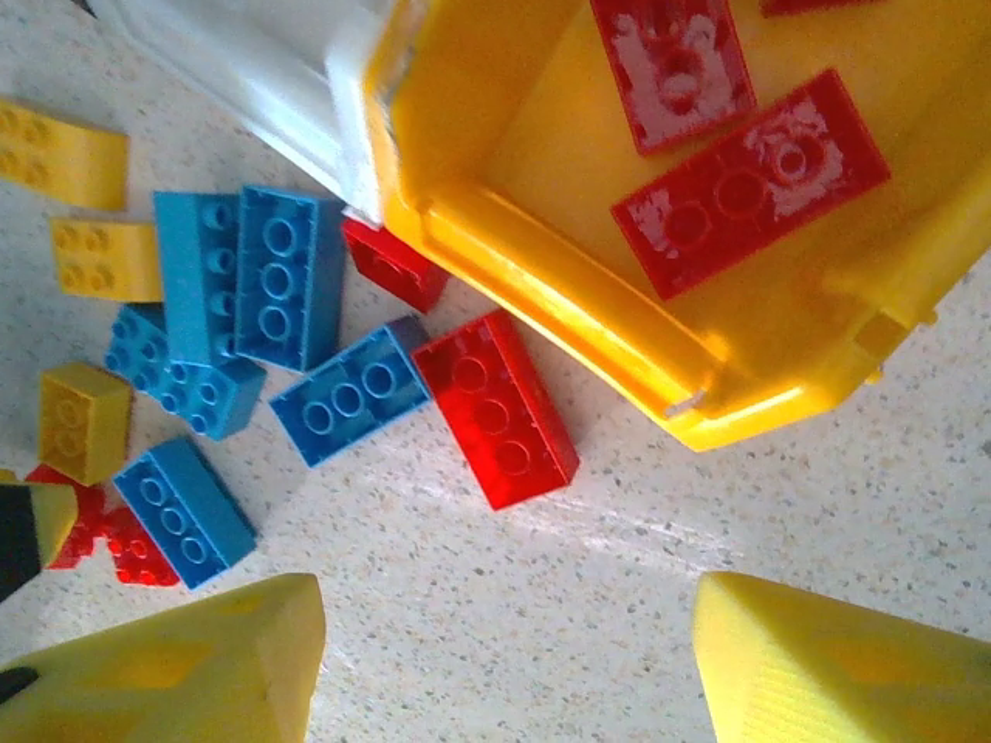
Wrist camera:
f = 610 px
Name the object, the white container at 284,65 or the yellow bin at 507,155, that is farther from the gripper's fingertips.

white container

Does a leftward translation of the gripper move it away from the blue brick at 369,386? Answer yes or no.

No

If the gripper moves 240 millimetres straight forward, do its fingertips undershoot the position level with the blue brick at 369,386? Answer yes or no.

No

To get the blue brick at 369,386 onto the white container at 284,65, is the required image direction down or up?

up

